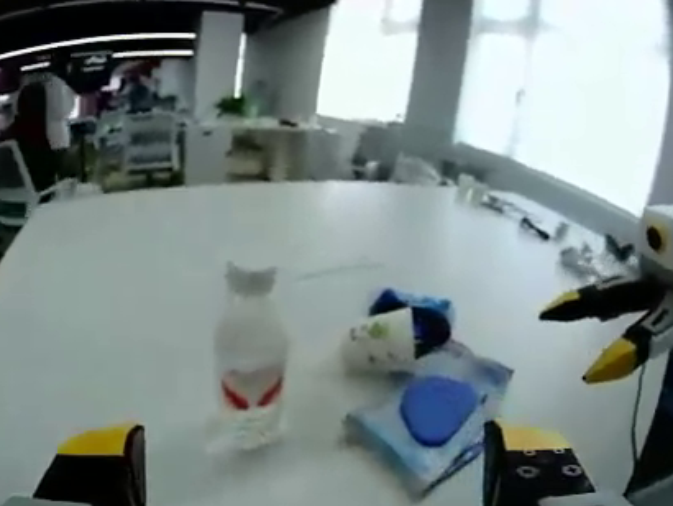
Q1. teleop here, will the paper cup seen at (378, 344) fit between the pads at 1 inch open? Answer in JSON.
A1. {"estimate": false}

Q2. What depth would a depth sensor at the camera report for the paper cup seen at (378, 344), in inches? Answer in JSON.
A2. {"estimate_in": 14.0}

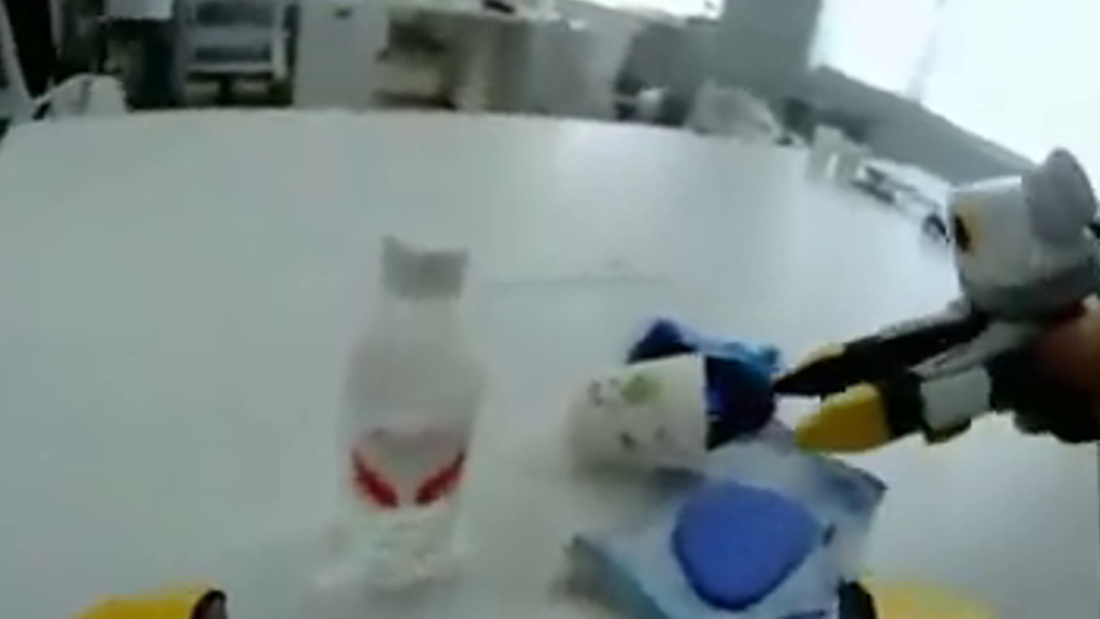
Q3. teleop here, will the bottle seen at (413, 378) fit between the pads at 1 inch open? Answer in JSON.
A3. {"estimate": false}

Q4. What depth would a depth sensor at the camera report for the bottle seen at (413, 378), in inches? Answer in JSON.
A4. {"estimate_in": 9.6}

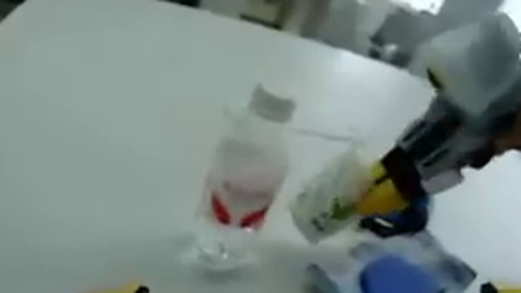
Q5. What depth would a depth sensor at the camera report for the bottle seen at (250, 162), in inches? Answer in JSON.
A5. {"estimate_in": 10.6}

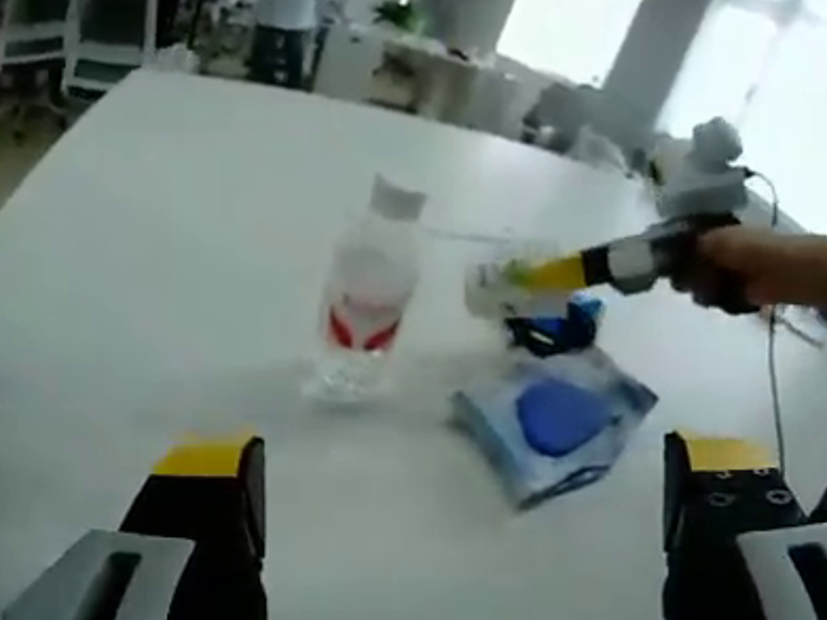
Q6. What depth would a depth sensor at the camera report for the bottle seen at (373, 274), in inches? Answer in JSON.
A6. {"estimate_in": 10.4}

